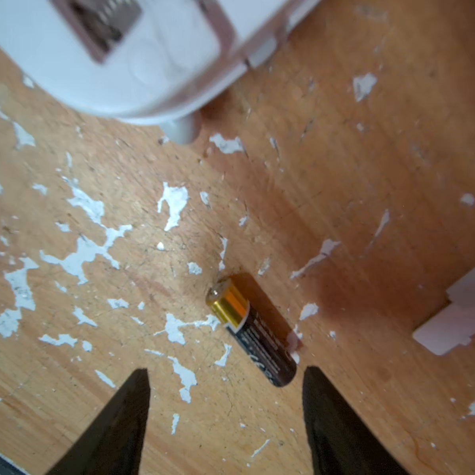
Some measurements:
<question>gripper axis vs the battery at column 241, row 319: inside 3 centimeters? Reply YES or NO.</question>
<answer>YES</answer>
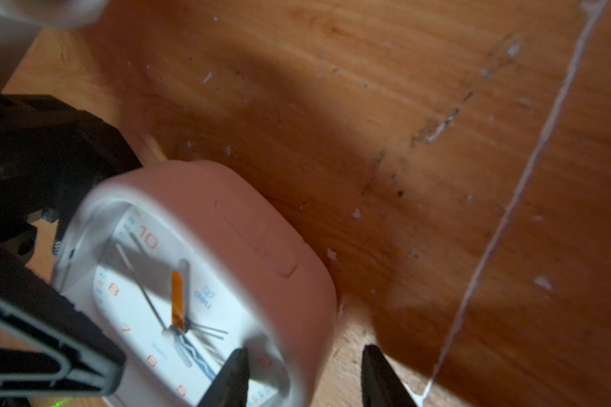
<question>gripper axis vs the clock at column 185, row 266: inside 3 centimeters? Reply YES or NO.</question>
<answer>NO</answer>
